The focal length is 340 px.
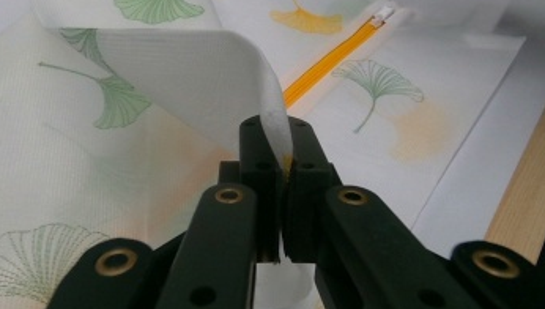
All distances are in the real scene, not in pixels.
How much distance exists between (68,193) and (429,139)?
0.623 feet

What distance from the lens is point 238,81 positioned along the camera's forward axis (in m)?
0.153

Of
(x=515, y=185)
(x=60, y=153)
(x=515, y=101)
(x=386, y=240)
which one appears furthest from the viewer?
(x=515, y=101)

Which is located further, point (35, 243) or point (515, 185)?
point (515, 185)

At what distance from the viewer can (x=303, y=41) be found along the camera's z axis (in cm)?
23.1

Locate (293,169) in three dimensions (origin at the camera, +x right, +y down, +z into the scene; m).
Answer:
(0.005, 0.004, 0.088)

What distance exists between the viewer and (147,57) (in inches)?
6.48

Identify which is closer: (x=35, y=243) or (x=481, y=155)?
(x=35, y=243)

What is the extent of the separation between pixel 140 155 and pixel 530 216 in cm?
20.9

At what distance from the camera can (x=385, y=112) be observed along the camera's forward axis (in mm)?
204

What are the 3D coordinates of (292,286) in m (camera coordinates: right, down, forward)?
(0.007, 0.048, 0.124)

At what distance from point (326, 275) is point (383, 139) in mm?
128

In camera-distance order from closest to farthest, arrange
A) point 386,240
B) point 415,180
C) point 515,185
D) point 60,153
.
1. point 386,240
2. point 60,153
3. point 415,180
4. point 515,185

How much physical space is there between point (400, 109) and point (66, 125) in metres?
0.187

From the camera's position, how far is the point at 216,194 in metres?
0.079

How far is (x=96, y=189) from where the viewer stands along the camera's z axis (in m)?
0.154

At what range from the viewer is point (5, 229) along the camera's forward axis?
14.0 centimetres

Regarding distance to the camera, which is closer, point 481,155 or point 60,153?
point 60,153

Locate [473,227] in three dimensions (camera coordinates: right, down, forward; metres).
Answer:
(0.098, 0.036, 0.173)

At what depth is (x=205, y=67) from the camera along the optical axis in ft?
0.519

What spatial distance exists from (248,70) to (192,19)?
11.1 centimetres

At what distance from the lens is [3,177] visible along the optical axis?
15.1 centimetres

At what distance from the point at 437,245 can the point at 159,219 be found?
0.418 ft
